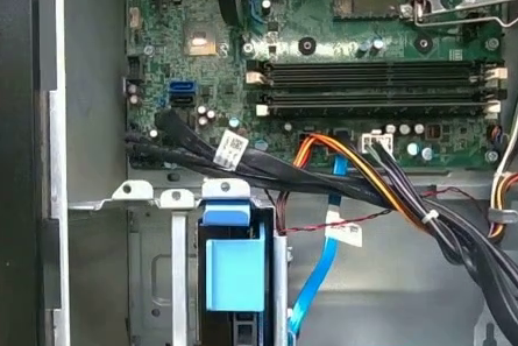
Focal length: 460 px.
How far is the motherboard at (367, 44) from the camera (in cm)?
29.8
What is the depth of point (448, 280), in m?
0.319
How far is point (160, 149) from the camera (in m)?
0.259
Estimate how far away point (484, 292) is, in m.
0.215
